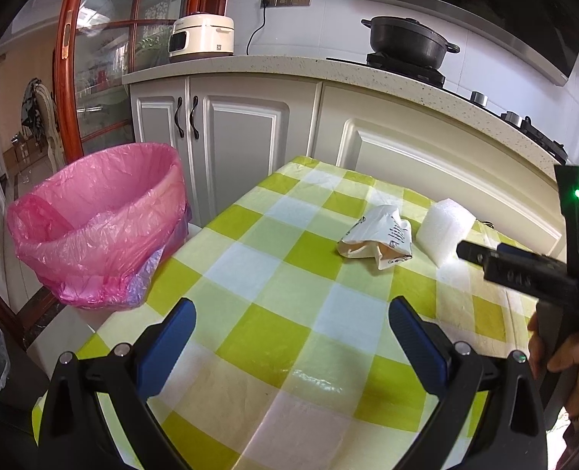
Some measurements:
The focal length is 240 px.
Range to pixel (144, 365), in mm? 61
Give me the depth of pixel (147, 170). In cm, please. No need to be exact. 29
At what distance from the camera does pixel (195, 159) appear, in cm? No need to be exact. 65
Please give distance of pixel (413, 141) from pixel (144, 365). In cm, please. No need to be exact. 47
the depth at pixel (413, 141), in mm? 366
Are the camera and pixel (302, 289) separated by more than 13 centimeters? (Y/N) Y
